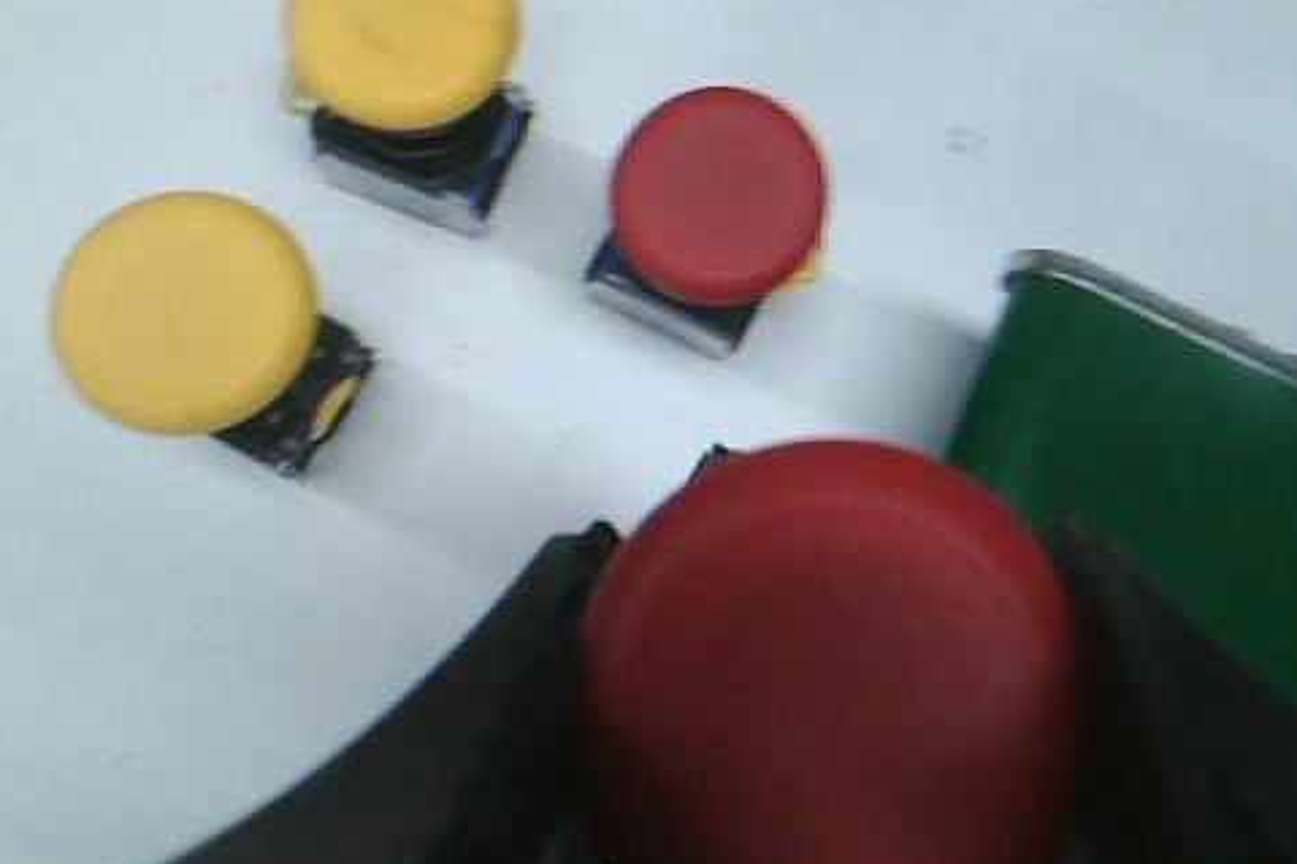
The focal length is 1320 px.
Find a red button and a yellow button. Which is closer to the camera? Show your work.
Red button: at (829, 643), depth ≈ 9.9 cm
Yellow button: at (185, 296), depth ≈ 20.3 cm
Depths: 9.9 < 20.3
Closer: red button
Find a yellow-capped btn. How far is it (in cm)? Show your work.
Position in the image: (402, 1)
Endpoints: (290, 77), (506, 66)
Size in the image = √((506 - 290)² + (77 - 66)²) = 216 px
Physical size ≈ 3.4 cm
Distance from the camera = focal length · physical size / size in the image = 1320 · 3.4 / 216 = 20.8 cm
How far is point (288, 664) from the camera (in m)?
0.264
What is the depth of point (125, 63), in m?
0.280
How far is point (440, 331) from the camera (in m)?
0.282
